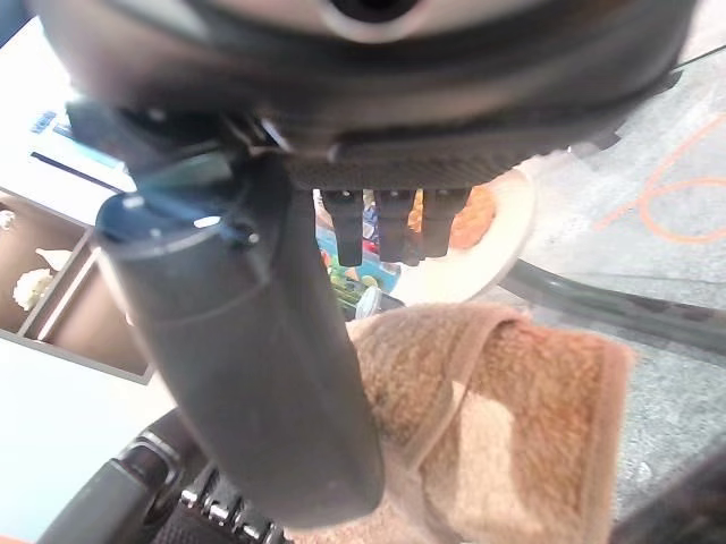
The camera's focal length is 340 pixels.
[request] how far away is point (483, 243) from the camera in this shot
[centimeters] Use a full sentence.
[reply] In camera coordinates, point (483, 243) has a depth of 46.9 centimetres.
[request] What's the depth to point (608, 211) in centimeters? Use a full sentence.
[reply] The camera sees point (608, 211) at a depth of 83.7 centimetres.
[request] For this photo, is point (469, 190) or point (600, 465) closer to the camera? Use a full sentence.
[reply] Between point (469, 190) and point (600, 465), the one that comes first in depth is point (600, 465).
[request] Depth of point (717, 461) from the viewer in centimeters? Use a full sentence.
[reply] The camera is separated from point (717, 461) by 19.2 centimetres.
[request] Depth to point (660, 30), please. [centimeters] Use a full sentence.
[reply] In camera coordinates, point (660, 30) has a depth of 4.3 centimetres.
